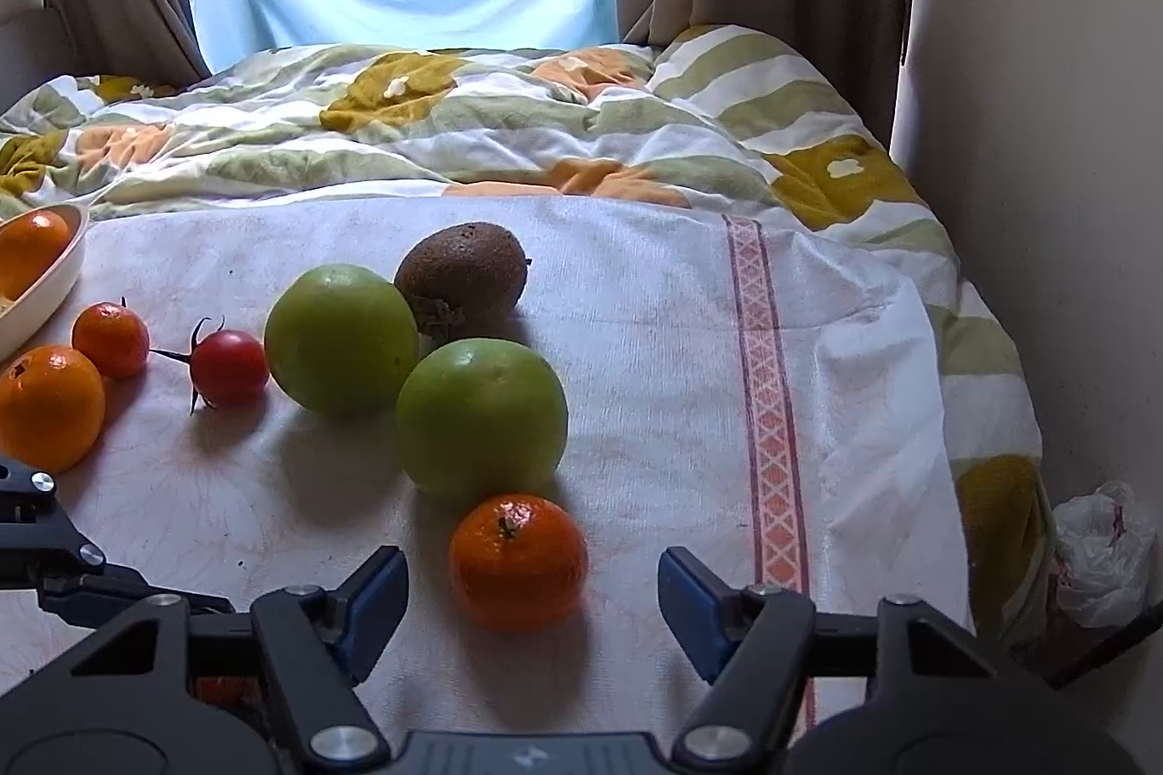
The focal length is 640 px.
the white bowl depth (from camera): 0.281 m
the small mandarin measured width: 0.036 m
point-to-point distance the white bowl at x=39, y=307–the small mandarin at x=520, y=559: 0.319 m
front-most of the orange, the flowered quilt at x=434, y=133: the orange
